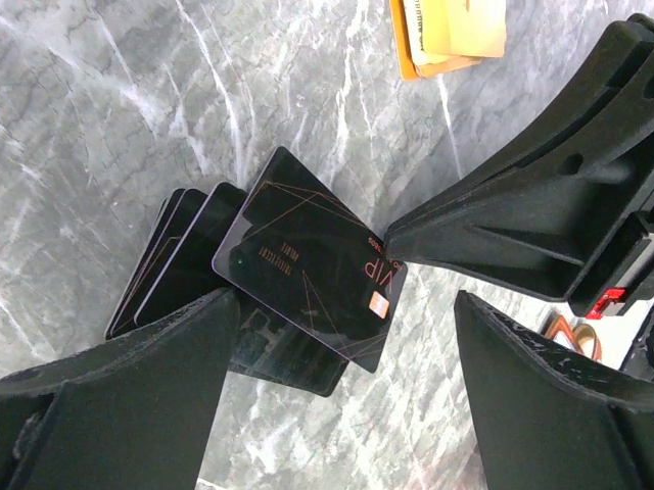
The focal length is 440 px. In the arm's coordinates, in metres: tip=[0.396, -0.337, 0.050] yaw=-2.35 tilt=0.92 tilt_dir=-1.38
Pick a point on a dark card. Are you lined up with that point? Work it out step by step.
Dark card: at (298, 255)
Where the gripper would land if lowered straight down: (314, 286)
Error right in the picture ≈ -0.006 m
Error up in the picture ≈ 0.012 m
Picture right, in the arm's axes = (cos(yaw), sin(yaw)) = (cos(-2.35), sin(-2.35)) = (-0.703, -0.711)
Picture up, in the arm's axes = (-sin(yaw), cos(yaw)) = (0.711, -0.703)
Move = error right × picture right + error up × picture up = -0.006 × (-0.703, -0.711) + 0.012 × (0.711, -0.703) = (0.013, -0.004) m
New position = tip + move = (0.396, -0.337) + (0.013, -0.004) = (0.409, -0.341) m
Length of the move = √(0.013² + (-0.004)²) = 0.014 m
Lined up (within 0.02 m)? 0.014 < 0.02, so yes
